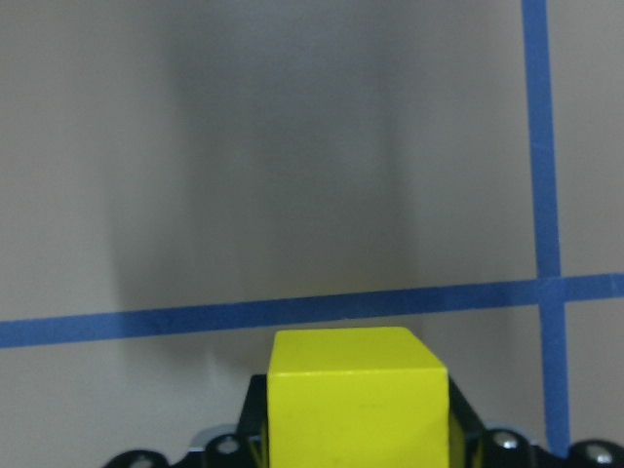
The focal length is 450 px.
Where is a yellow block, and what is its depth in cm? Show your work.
Pixel: (358, 395)
Endpoints: (268, 397), (448, 397)
Apparent size = 448 - 268 = 180 px
Actual size ≈ 5.1 cm
Distance from the camera = focal length · actual size / apparent size = 450 · 5.1 / 180 = 12.8 cm
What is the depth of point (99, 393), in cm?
16.7
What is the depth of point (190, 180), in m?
0.167
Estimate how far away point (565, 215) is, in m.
0.176
